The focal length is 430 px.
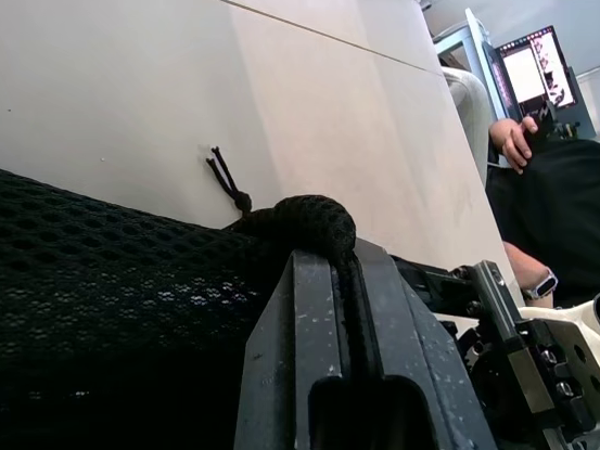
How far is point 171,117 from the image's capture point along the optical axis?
0.171 metres

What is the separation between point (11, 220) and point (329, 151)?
0.210 meters

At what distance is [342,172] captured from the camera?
27.6 centimetres

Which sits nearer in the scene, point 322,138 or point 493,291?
point 493,291

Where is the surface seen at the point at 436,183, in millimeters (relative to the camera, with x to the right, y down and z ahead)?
(136, -41, 428)

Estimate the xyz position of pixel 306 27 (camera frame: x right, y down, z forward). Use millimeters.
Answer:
(4, -135, 292)

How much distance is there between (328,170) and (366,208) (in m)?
0.044

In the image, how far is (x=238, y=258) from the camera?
0.325 ft

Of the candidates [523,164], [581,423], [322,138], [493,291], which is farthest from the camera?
[523,164]

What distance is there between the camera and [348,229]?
8.7cm

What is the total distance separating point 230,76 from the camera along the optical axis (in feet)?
0.689

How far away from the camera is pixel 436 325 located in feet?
0.222

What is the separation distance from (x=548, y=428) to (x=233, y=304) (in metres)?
0.104

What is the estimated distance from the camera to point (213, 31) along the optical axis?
209 millimetres

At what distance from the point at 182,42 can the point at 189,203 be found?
76mm

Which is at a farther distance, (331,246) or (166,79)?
(166,79)

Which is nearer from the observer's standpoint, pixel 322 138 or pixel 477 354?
pixel 477 354

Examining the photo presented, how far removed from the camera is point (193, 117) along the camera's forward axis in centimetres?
18.1

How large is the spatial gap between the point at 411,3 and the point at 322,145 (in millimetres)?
397

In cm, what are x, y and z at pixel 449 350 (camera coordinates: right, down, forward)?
(2.2, 1.9, 6.4)

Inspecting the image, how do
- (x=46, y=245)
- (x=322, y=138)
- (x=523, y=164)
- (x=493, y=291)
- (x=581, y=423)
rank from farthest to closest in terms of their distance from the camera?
(x=523, y=164), (x=322, y=138), (x=493, y=291), (x=581, y=423), (x=46, y=245)

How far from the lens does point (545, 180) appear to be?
3.068 feet

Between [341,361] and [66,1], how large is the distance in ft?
0.508
